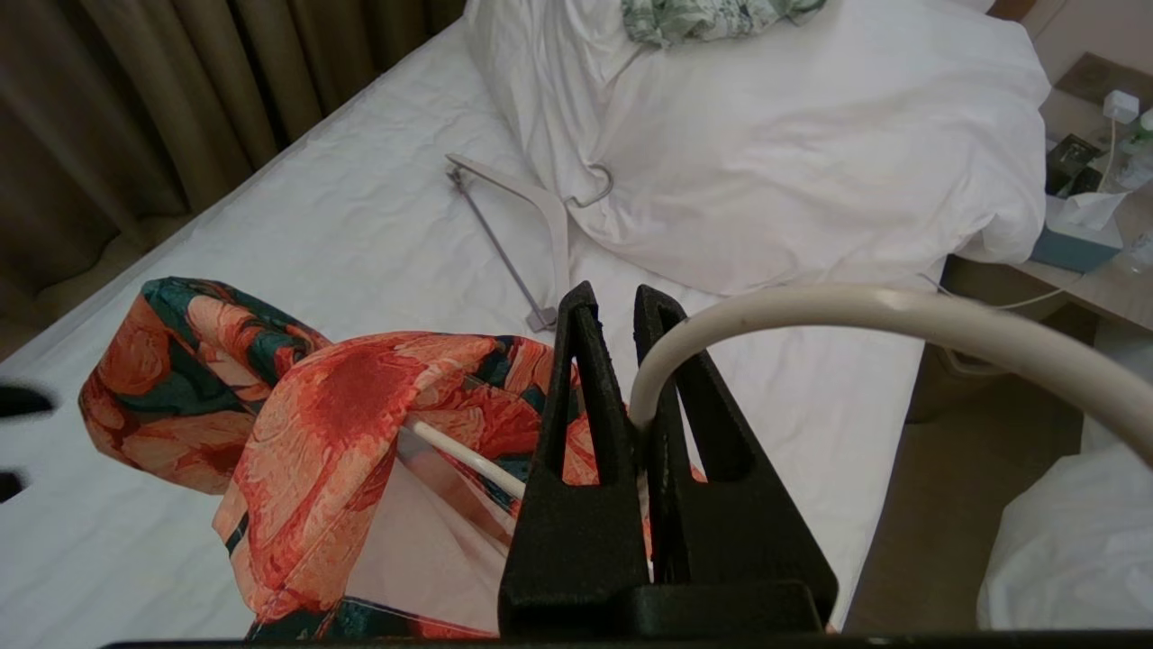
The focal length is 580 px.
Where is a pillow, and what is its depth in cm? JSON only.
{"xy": [767, 144], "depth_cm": 88.8}
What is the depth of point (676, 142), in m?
0.909
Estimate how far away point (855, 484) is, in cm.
86.7
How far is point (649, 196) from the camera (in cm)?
96.2
